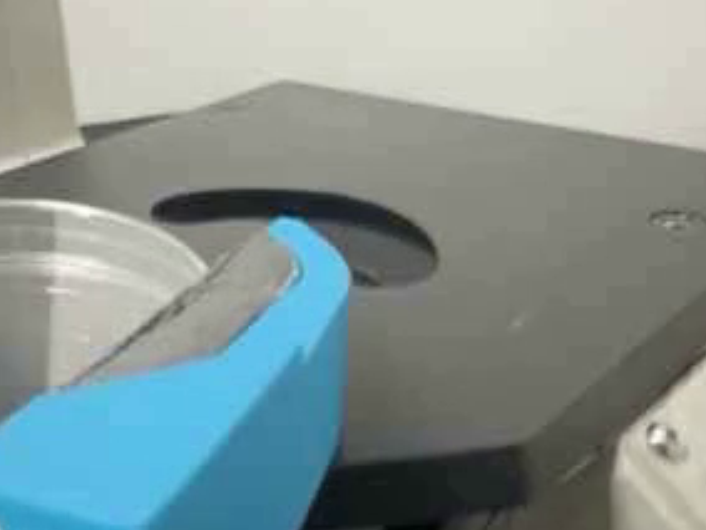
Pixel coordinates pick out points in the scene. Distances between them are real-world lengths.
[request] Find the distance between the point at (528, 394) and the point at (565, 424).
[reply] 0.9cm.
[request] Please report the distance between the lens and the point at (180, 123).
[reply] 36.3cm.
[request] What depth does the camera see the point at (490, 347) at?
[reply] 21.4cm.
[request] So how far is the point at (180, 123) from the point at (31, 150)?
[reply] 5.4cm.
